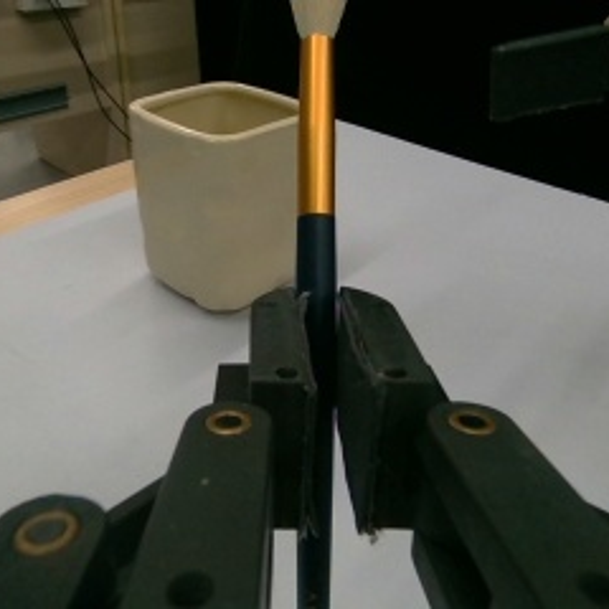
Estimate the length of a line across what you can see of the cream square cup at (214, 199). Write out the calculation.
True size ≈ 13.6 cm
Opposite edges: (214, 82), (214, 310)
Size in the image = 310 − 82 = 228 px
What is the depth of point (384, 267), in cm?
37.2
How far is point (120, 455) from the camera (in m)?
0.241
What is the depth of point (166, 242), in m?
0.312
